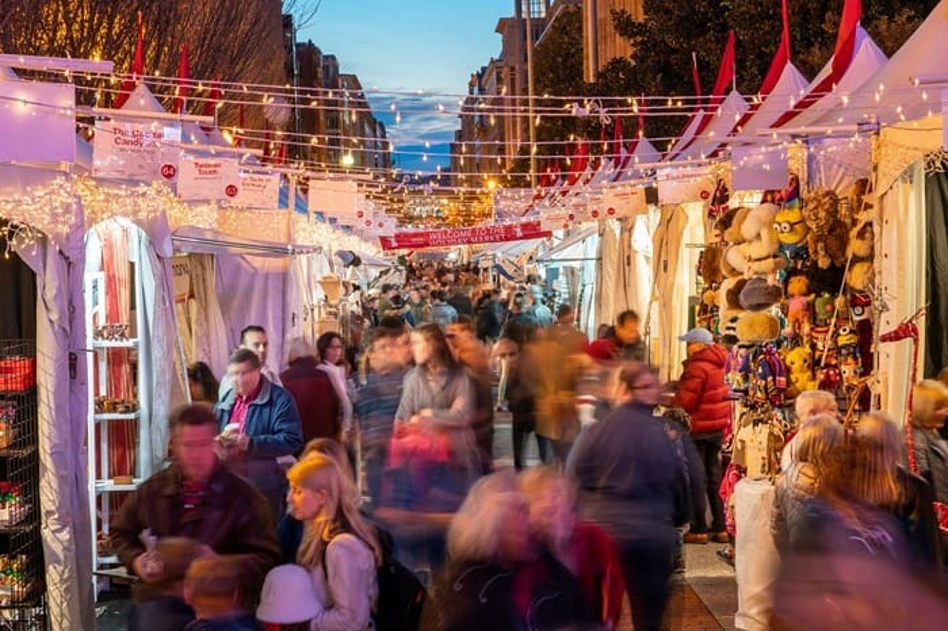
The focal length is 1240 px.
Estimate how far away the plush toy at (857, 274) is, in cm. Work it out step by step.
Endpoints: (859, 261), (859, 291)
Actual span ≈ 20.9 cm
Span in pixels = 291 - 261 = 30 px
Depth = focal length × actual span / span in pixels = 1240 × 20.9 / 30 = 863.9 cm
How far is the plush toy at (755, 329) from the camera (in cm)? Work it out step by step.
Endpoints: (736, 327), (780, 328)
Actual span ≈ 32.3 cm
Span in pixels = √((780 - 736)² + (328 - 327)²) = 44 px
Depth = focal length × actual span / span in pixels = 1240 × 32.3 / 44 = 910.3 cm
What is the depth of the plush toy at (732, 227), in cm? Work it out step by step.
Endpoints: (734, 208), (735, 243)
Actual span ≈ 29.4 cm
Span in pixels = √((735 - 734)² + (243 - 208)²) = 35 px
Depth = focal length × actual span / span in pixels = 1240 × 29.4 / 35 = 1041.6 cm
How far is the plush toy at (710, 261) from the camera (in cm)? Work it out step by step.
Endpoints: (710, 243), (709, 285)
Actual span ≈ 37.2 cm
Span in pixels = √((710 - 709)² + (285 - 243)²) = 42 px
Depth = focal length × actual span / span in pixels = 1240 × 37.2 / 42 = 1098.3 cm
